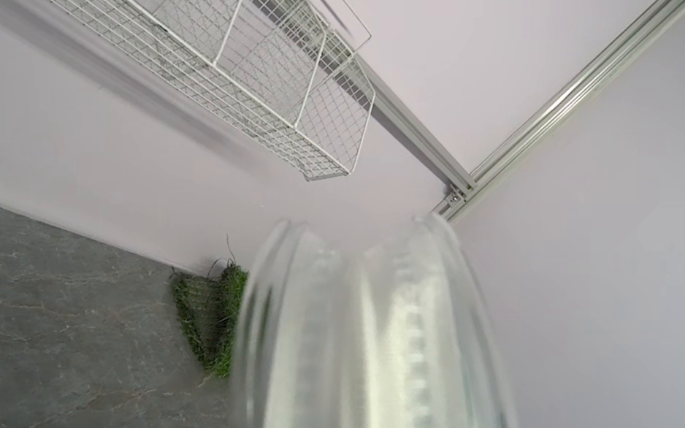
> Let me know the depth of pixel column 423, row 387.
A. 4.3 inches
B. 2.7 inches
B
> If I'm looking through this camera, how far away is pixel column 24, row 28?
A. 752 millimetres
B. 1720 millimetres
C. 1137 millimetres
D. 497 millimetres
D
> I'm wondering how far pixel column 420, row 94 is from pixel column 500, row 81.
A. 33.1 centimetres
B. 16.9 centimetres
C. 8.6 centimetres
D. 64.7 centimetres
B
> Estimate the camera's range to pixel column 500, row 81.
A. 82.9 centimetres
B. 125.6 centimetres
A
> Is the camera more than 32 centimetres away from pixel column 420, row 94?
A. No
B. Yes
B
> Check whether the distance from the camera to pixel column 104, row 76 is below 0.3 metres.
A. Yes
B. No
B
